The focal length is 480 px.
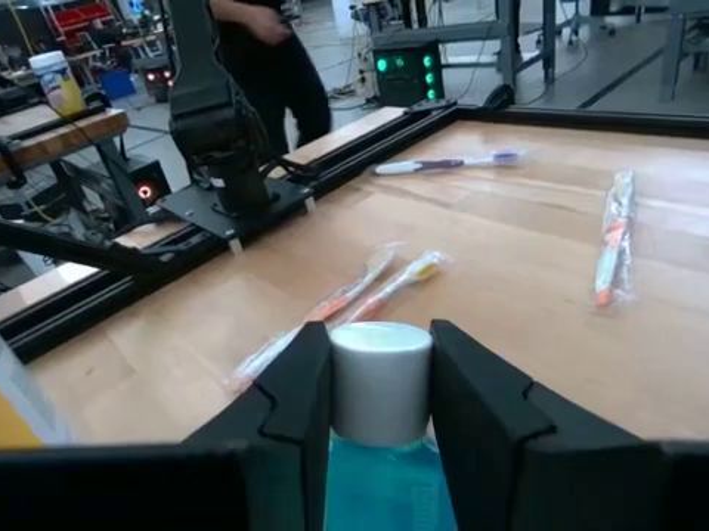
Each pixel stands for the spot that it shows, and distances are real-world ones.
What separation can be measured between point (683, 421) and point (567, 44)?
4758 mm

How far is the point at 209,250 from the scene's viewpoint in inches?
20.00

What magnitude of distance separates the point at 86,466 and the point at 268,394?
37 millimetres

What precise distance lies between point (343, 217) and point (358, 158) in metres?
0.13

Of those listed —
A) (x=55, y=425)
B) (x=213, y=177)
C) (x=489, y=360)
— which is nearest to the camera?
(x=489, y=360)

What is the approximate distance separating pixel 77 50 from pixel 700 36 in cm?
538.7

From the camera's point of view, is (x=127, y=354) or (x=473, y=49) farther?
(x=473, y=49)

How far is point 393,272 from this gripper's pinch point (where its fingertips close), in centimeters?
31.0

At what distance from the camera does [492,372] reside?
3.12 inches

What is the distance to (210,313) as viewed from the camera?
0.42m

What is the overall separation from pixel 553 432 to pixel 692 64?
400.4cm

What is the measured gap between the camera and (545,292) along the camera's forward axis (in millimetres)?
355

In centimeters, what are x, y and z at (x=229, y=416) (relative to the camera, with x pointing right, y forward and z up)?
(-1.7, 6.3, -2.0)

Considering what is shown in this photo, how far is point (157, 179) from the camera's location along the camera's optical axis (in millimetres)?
2173

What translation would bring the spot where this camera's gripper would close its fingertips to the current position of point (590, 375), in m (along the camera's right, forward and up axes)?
(0.132, 0.176, -0.047)

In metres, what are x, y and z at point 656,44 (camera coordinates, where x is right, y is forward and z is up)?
(2.312, 3.707, 1.692)

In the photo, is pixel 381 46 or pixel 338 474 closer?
pixel 338 474

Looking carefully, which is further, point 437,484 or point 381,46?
point 381,46

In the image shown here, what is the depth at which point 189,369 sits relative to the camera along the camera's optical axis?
0.37 m

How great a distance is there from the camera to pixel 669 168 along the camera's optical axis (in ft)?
1.53

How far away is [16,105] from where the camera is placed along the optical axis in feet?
4.41

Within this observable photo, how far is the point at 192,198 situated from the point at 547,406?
596mm

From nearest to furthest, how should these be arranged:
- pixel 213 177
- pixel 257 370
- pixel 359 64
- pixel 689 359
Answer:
pixel 689 359 → pixel 257 370 → pixel 213 177 → pixel 359 64

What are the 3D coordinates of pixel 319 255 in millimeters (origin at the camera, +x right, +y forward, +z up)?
(-34, 470, 10)

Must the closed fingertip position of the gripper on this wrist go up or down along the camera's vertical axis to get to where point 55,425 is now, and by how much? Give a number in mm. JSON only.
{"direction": "down", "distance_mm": 63}

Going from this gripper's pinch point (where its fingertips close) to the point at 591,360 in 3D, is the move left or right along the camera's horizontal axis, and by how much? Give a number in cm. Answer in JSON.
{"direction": "right", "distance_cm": 13.7}

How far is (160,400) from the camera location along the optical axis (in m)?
0.34
